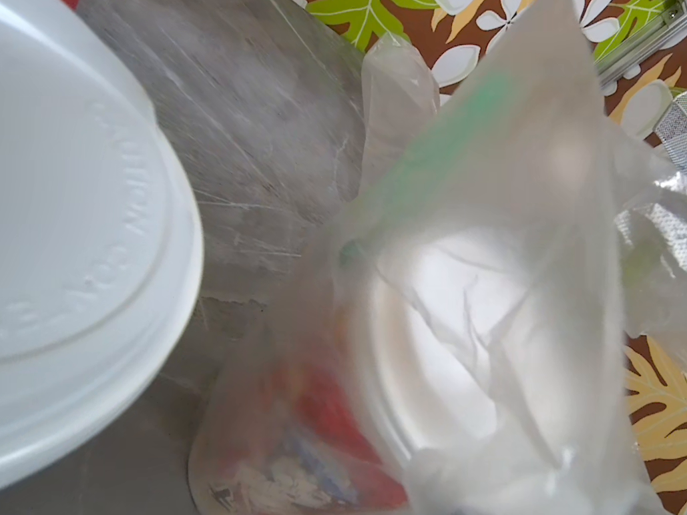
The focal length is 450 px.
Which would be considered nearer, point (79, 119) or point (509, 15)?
point (79, 119)

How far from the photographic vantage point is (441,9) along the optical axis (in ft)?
2.016

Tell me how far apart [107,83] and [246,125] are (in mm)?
319

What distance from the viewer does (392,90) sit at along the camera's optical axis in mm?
499

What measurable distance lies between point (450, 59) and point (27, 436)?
2.345 feet

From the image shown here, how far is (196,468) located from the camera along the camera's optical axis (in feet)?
0.808

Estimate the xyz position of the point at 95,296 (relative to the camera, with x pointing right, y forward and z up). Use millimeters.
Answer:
(-36, 78, -6)

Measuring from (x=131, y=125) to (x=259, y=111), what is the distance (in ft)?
1.128

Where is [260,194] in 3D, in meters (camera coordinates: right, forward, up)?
(-0.059, 0.377, 0.045)

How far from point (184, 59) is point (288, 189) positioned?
11.8 centimetres

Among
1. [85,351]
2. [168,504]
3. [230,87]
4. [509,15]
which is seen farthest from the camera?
[509,15]

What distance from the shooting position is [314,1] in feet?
1.946

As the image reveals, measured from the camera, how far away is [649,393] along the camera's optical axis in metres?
0.580

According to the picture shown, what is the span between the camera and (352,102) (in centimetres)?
54.3

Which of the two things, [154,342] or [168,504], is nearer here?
[154,342]

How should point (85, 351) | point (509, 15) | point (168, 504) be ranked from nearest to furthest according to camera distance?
point (85, 351) < point (168, 504) < point (509, 15)

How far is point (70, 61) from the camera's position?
0.093m

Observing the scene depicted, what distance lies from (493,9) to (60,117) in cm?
66.9

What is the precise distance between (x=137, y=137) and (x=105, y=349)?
0.037 m

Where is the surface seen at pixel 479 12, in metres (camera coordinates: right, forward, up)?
(0.195, 0.621, 0.324)

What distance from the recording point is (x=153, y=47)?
14.92 inches

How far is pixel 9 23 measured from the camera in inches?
3.51
